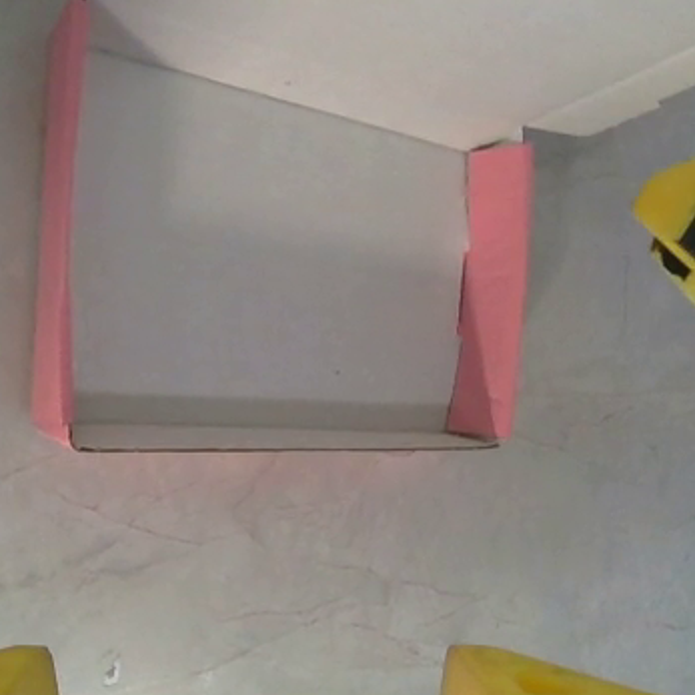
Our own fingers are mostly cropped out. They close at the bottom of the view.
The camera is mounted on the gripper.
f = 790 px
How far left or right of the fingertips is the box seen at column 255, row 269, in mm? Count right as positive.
+4
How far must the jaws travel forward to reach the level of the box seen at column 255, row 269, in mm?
223
